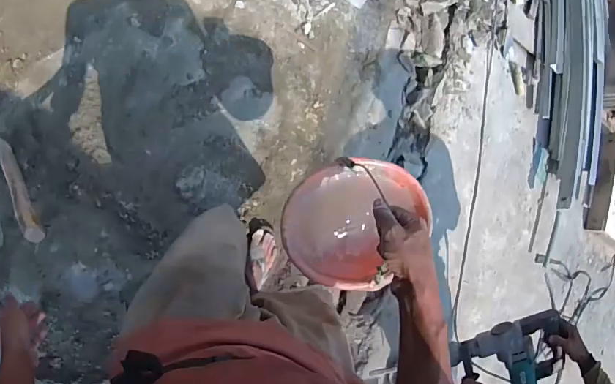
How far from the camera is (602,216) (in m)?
1.74

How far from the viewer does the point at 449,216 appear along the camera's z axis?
5.213 ft

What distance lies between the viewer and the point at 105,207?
1.09 meters

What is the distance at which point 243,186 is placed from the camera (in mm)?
1375

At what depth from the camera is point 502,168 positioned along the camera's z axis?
1672 millimetres

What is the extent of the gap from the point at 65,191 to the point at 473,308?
4.838 ft

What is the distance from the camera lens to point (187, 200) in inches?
47.62

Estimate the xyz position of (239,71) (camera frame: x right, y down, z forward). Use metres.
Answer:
(-0.209, -0.383, 1.383)

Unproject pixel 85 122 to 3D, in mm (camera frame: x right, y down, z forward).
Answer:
(-634, -202, 1176)

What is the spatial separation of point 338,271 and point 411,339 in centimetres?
24.8

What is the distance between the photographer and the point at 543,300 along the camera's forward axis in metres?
1.78

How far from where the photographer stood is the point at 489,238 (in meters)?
1.63

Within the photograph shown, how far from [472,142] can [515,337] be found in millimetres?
772

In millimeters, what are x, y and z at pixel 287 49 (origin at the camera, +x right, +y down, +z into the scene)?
(-57, -468, 1436)

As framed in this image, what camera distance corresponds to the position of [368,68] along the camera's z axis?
4.835ft
